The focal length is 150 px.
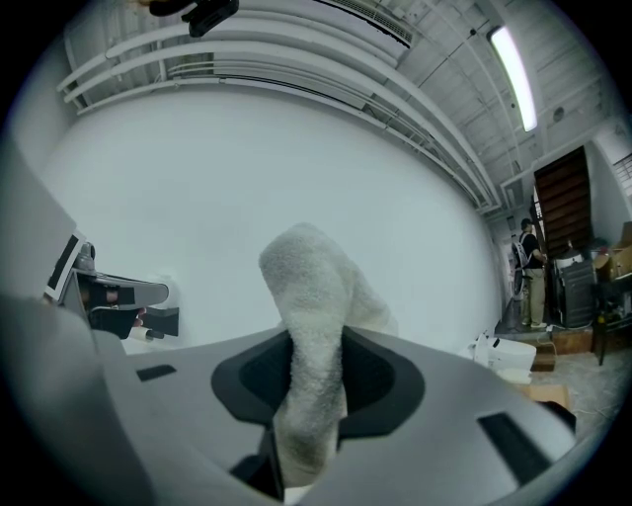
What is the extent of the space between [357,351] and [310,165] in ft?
2.533

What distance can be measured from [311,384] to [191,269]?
1.683 feet

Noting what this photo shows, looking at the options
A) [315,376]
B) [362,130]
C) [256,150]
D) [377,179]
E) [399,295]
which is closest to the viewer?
[315,376]

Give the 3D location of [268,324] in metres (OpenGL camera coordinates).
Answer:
(-0.164, -0.231, -0.445)

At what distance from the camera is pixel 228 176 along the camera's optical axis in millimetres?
507

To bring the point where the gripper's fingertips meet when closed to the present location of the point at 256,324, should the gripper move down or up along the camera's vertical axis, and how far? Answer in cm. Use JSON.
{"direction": "down", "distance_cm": 17.5}

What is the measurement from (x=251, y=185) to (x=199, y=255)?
327 mm

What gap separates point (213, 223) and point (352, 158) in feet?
2.685

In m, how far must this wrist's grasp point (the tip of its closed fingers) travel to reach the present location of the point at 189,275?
0.495

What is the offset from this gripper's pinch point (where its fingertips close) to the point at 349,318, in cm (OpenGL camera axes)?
(3.2, 0.0, -0.8)

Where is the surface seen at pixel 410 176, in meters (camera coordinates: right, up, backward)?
(0.762, 0.644, -1.044)

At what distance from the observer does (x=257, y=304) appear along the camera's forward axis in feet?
1.473

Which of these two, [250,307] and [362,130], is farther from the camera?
[362,130]

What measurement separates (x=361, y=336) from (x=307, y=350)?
3.7 centimetres

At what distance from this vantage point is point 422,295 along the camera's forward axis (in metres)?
0.750

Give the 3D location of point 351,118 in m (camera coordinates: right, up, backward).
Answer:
(0.272, 1.139, -0.980)

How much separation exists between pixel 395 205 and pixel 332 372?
96.6 cm

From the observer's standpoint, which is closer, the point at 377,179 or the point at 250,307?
the point at 250,307

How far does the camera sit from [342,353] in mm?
93

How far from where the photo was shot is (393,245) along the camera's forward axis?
0.740 m

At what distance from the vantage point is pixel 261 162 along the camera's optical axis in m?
0.575

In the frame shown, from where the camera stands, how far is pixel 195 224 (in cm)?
42.5

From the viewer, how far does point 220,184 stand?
1.601ft

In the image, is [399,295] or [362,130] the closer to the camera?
[399,295]

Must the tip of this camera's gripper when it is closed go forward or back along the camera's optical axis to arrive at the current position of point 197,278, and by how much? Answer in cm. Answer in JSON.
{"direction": "forward", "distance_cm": 29.0}

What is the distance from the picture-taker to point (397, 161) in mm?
1032

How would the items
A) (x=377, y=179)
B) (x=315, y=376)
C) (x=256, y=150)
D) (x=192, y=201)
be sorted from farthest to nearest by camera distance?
1. (x=377, y=179)
2. (x=256, y=150)
3. (x=192, y=201)
4. (x=315, y=376)
